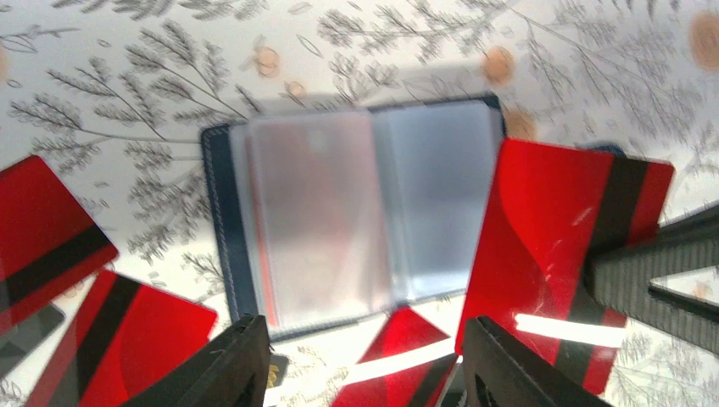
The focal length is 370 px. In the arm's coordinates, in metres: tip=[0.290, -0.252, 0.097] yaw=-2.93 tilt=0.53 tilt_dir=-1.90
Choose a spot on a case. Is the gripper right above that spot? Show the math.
Case: at (348, 190)
Where the gripper would land: (320, 281)
Gap right in the picture ≈ 0.013 m
Gap up in the picture ≈ 0.041 m
Picture right, in the arm's axes = (cos(yaw), sin(yaw)) = (cos(-2.93), sin(-2.93)) = (-0.978, -0.210)
Picture up, in the arm's axes = (-sin(yaw), cos(yaw)) = (0.210, -0.978)
Move = gap right * picture right + gap up * picture up = 0.013 * (-0.978, -0.210) + 0.041 * (0.210, -0.978) = (-0.004, -0.043) m
Target = tip + move = (0.290, -0.252) + (-0.004, -0.043) = (0.286, -0.295) m
Distance to move = sqrt((-0.004)^2 + (-0.043)^2) = 0.043 m
Lined up (within 0.02 m)? 0.043 >= 0.02, so no
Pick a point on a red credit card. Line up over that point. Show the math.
Red credit card: at (56, 246)
Where the gripper would land: (320, 281)
Gap right in the picture ≈ -0.109 m
Gap up in the picture ≈ 0.018 m
Picture right, in the arm's axes = (cos(yaw), sin(yaw)) = (cos(-2.93), sin(-2.93)) = (-0.978, -0.210)
Picture up, in the arm's axes = (-sin(yaw), cos(yaw)) = (0.210, -0.978)
Move = gap right * picture right + gap up * picture up = -0.109 * (-0.978, -0.210) + 0.018 * (0.210, -0.978) = (0.110, 0.005) m
Target = tip + move = (0.290, -0.252) + (0.110, 0.005) = (0.400, -0.247) m
Distance to move = sqrt(0.110^2 + 0.005^2) = 0.110 m
Already lined up (within 0.02 m)? 0.110 >= 0.02, so no
